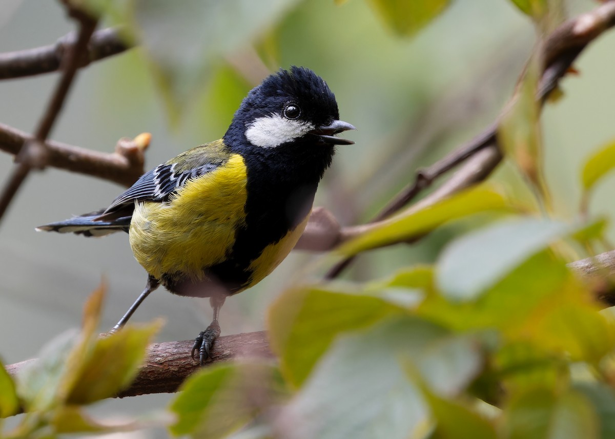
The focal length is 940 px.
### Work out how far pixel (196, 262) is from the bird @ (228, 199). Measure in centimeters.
It's about 2.0 cm.

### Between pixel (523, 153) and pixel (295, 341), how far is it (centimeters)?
4.2 cm

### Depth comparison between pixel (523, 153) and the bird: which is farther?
The bird is more distant.

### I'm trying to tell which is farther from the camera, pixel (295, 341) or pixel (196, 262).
Pixel (196, 262) is further away.

